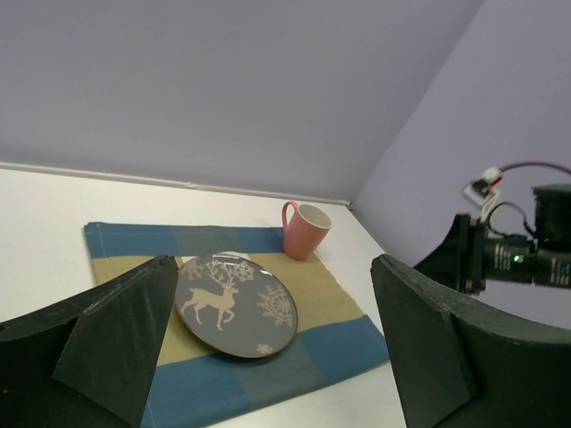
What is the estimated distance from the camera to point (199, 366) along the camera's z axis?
0.478 m

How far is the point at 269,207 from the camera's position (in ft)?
2.993

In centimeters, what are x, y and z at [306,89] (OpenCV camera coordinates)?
(4.8, -28.4, 82.7)

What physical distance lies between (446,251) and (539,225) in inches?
4.20

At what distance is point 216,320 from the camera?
21.48 inches

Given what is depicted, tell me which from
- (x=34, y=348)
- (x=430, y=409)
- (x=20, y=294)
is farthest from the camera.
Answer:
(x=20, y=294)

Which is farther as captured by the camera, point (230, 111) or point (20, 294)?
point (230, 111)

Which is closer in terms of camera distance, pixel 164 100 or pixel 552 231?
pixel 552 231

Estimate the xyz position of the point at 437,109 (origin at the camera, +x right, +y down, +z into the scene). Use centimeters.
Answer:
(40.4, -27.8, 95.9)

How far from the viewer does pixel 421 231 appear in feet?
3.209

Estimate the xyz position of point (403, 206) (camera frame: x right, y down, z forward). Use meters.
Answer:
(0.335, -0.021, 1.028)

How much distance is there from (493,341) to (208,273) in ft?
1.916

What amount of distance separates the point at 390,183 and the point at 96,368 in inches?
41.35

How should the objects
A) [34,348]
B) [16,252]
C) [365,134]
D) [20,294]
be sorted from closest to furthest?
[34,348] → [20,294] → [16,252] → [365,134]

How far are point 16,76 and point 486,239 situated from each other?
0.738m

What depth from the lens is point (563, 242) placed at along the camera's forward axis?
1.334 ft

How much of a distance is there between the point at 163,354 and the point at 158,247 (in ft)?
0.685

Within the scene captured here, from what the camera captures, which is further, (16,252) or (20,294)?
(16,252)

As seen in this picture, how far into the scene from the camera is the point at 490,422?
0.220 ft

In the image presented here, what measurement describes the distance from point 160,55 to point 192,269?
38.6cm

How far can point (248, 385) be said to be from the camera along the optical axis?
1.594ft

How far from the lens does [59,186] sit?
0.645 meters

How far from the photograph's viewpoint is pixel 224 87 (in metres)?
0.742
